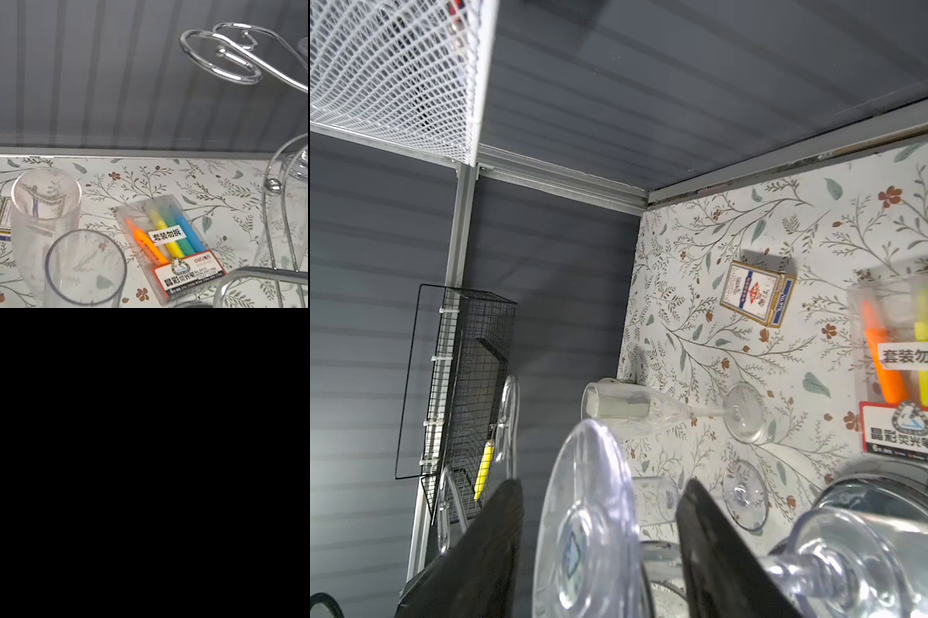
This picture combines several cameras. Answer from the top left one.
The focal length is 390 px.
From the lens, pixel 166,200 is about 59.9 centimetres away.
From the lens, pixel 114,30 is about 57.1 centimetres away.
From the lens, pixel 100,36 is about 57.3 centimetres away.
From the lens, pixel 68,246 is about 22.8 centimetres away.
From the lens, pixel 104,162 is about 65.0 centimetres away.
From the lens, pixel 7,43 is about 54.2 centimetres away.
